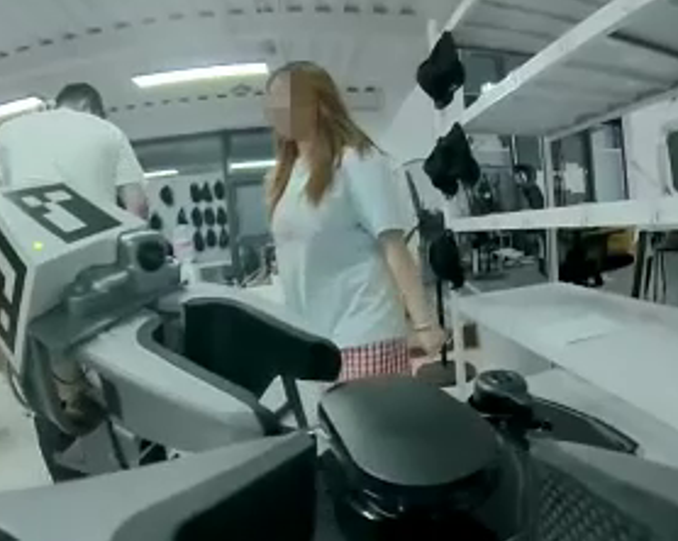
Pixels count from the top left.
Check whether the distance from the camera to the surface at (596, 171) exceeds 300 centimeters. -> Yes
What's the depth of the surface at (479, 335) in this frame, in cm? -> 284.8
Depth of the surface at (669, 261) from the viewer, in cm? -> 247.7
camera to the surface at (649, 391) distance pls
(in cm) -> 59.0
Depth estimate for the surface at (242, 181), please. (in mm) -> 5092
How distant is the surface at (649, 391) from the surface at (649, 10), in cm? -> 80.0
